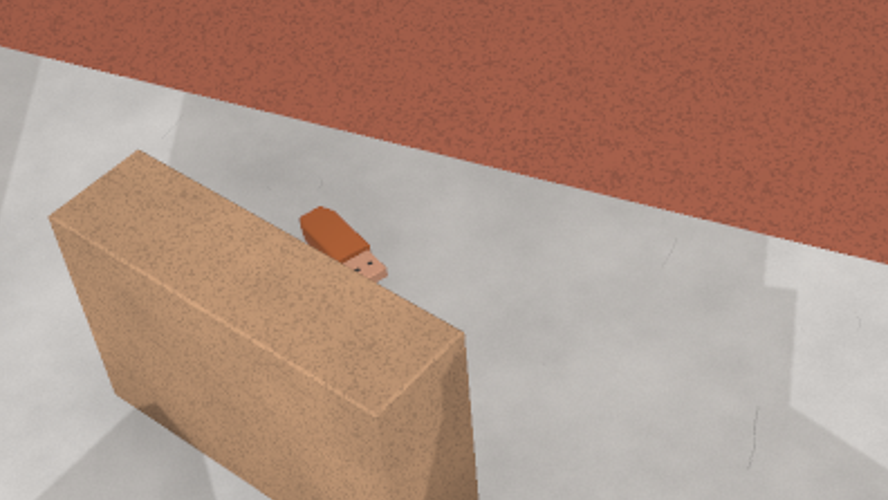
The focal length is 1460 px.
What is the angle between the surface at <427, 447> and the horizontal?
90°
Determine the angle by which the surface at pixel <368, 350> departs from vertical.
90°
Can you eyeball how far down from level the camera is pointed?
45°
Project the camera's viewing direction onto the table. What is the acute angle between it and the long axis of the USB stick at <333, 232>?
32°
